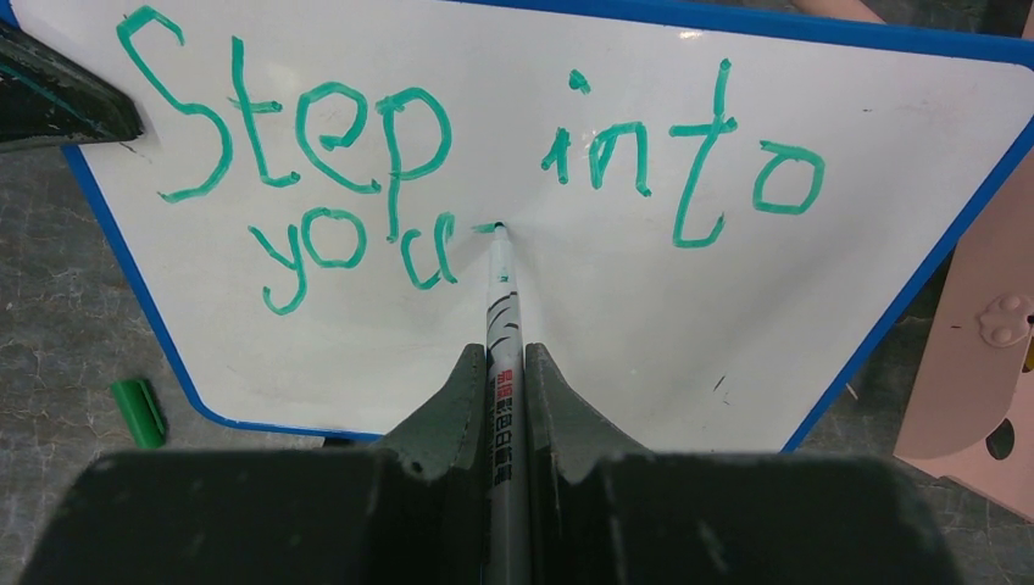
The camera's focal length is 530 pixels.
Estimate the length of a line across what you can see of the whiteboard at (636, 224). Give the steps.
True span ≈ 29.1 cm
Opposite edges: (94, 204), (957, 236)
Span in pixels = sqrt((957 - 94)^2 + (236 - 204)^2) = 864 px
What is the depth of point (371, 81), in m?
0.15
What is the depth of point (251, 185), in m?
0.17
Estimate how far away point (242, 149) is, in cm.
16.3
